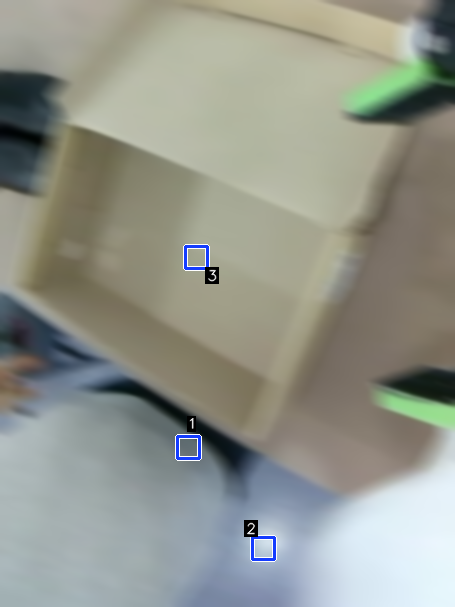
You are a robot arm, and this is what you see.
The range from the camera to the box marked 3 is 574 millimetres.
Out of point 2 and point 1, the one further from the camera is point 2.
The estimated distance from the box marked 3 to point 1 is 293 millimetres.
